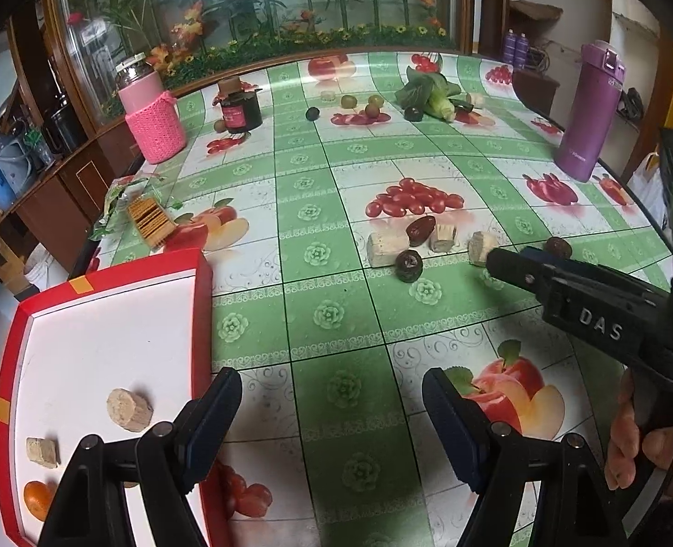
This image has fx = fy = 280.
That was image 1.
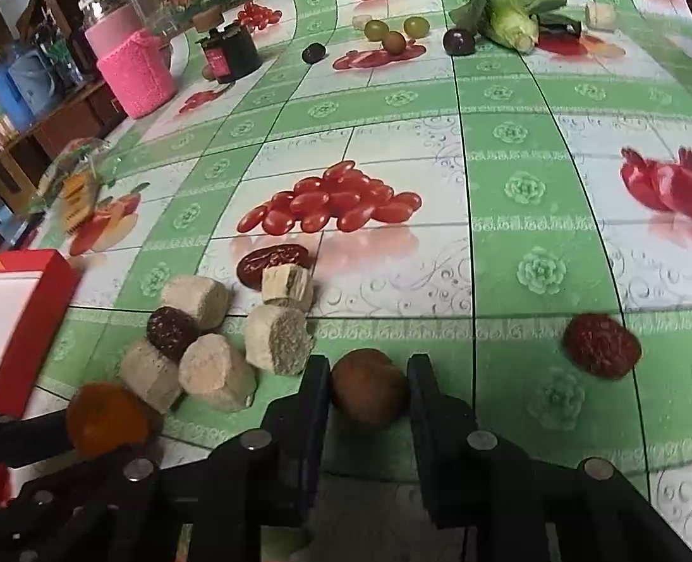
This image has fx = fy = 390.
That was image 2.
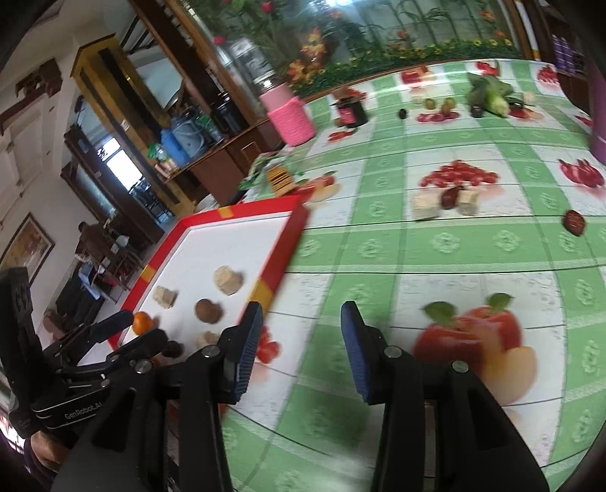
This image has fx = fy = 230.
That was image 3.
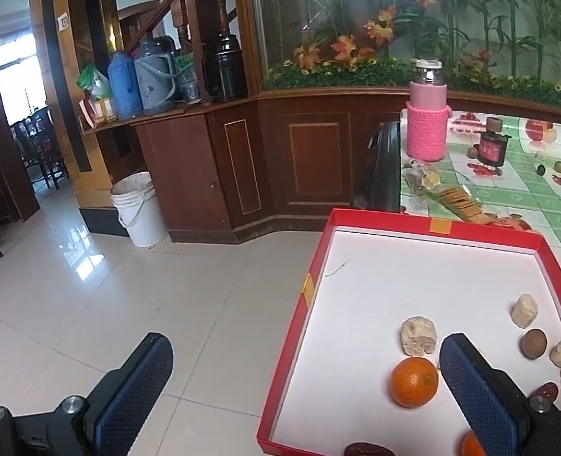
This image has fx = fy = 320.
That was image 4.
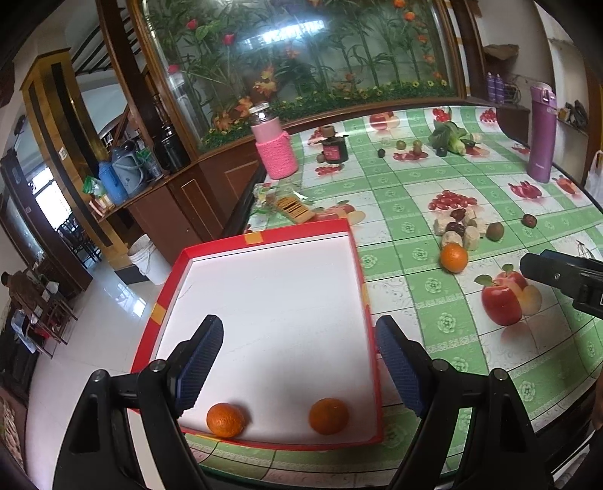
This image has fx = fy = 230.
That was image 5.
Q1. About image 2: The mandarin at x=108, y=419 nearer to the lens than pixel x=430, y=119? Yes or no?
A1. Yes

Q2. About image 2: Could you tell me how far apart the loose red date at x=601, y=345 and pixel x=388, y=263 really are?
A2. About 9.0 centimeters

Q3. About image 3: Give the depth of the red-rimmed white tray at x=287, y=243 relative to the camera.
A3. About 23.6 centimeters

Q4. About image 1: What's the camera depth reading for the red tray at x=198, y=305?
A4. About 16.5 centimeters

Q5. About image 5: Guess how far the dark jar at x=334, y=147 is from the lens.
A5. About 49.2 centimeters

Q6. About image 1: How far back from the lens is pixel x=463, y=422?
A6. About 7.4 centimeters

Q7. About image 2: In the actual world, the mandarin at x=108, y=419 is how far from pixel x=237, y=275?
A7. About 8.3 centimeters

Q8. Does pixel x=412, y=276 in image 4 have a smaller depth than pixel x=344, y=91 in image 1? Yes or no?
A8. Yes

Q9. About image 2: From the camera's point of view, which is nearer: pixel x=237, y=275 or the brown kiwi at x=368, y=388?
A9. The brown kiwi at x=368, y=388

